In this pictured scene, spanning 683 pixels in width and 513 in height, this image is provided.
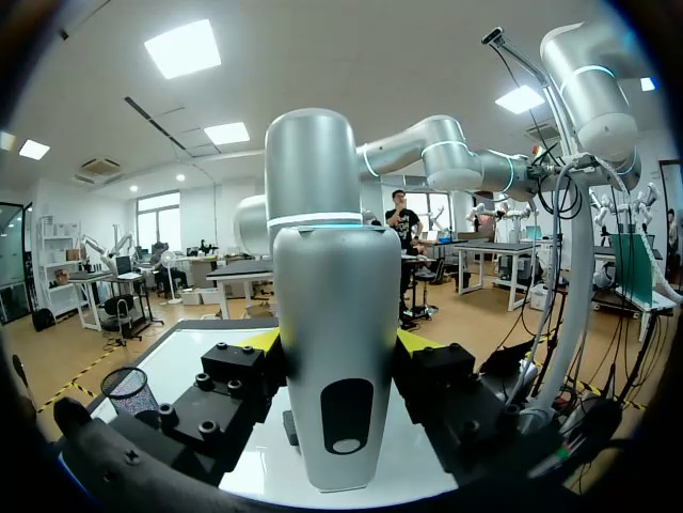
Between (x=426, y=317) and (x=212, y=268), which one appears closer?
(x=426, y=317)

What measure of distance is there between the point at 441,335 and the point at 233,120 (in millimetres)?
3534

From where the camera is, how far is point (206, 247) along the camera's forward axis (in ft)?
13.306

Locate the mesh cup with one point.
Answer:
(129,392)

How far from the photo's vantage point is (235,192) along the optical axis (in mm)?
4846

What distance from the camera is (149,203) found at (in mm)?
4347

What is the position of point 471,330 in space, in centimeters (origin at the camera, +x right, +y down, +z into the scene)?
(130.3, 81.1, 188.6)

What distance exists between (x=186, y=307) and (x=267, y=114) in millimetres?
3258

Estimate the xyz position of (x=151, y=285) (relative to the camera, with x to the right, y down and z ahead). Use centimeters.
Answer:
(-460.2, 87.6, 398.0)

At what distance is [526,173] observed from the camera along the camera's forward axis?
1.565 ft

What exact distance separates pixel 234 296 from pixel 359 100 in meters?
3.675

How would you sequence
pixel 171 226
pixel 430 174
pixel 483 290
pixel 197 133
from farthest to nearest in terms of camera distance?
pixel 171 226
pixel 483 290
pixel 197 133
pixel 430 174

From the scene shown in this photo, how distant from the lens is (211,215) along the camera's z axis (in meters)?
4.745

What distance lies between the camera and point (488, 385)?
2.349ft

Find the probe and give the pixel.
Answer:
[339, 364]

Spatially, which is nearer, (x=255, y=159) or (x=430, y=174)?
(x=430, y=174)

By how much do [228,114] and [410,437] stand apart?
10.441 ft

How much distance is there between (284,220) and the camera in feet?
0.617

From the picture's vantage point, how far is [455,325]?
6.867ft
